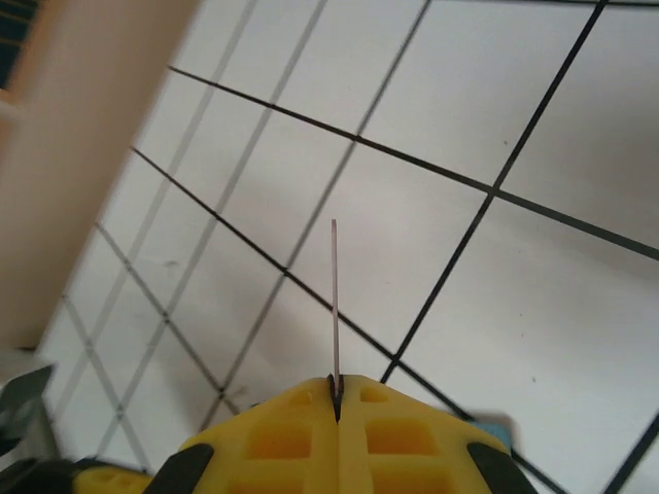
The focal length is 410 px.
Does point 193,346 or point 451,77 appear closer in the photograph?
point 451,77

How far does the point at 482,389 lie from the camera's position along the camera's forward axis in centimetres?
18.6

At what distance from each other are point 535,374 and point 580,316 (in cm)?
3.1

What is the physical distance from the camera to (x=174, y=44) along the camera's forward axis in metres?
0.464

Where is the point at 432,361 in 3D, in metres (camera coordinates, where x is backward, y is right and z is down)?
(-0.202, 0.052, 0.055)

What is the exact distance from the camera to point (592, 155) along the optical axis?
7.05 inches

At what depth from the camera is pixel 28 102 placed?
0.451 meters

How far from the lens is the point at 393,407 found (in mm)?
74

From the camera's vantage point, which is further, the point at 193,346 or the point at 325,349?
the point at 193,346

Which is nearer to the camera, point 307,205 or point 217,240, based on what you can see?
point 307,205

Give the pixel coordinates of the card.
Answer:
(334,293)

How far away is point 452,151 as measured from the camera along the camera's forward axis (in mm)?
221

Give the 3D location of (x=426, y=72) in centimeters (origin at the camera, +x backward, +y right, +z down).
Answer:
(-24.3, 5.9, -10.7)

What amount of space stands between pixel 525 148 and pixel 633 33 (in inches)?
2.51

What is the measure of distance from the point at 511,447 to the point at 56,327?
0.520 m

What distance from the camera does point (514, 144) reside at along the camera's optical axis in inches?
7.93

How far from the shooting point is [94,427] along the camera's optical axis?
386 millimetres

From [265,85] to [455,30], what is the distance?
6.46 inches
